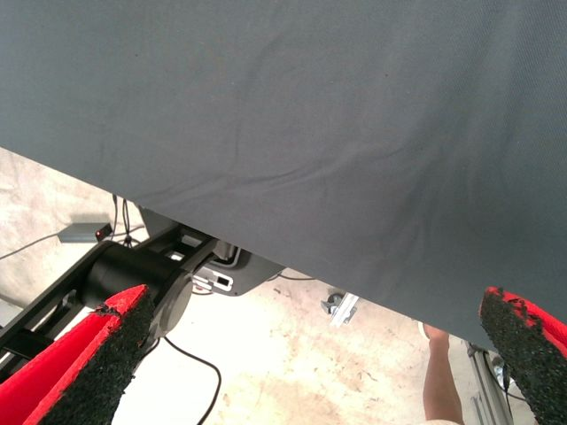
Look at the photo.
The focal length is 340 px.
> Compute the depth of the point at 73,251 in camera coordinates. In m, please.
About 1.756m.
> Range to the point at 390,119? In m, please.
About 0.248m.
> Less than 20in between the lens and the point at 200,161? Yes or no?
Yes.
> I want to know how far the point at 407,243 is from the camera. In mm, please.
About 288mm.
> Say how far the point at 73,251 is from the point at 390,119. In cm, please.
About 194.8cm.
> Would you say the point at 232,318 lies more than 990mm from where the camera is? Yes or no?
Yes.
